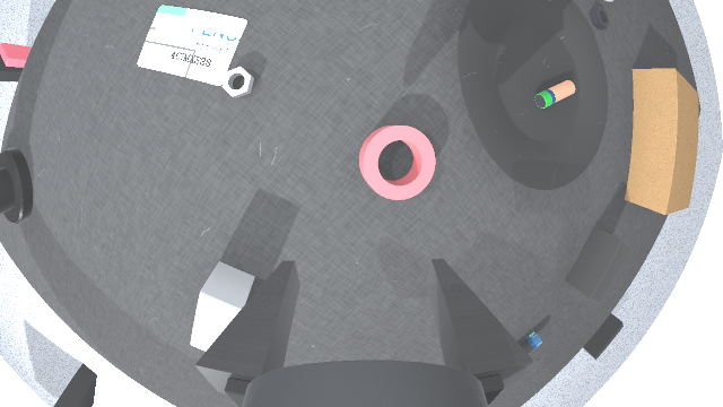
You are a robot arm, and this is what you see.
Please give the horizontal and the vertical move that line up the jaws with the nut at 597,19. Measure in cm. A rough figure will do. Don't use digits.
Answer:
Twenty-seven centimetres right and nineteen centimetres up
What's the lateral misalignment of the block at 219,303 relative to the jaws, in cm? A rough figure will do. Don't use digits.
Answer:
Ten centimetres left
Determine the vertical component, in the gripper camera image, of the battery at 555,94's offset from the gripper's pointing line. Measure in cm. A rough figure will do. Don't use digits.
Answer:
Nine centimetres up
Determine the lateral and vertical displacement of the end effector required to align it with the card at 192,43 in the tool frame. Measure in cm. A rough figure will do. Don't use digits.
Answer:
Thirteen centimetres left and twelve centimetres up
